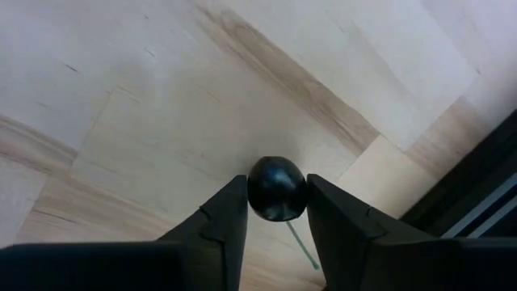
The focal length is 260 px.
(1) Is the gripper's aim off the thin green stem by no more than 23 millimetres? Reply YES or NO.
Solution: NO
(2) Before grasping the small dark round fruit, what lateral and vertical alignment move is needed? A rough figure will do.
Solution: 3 millimetres left, 5 millimetres up
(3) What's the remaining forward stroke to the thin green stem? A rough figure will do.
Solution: 16 millimetres
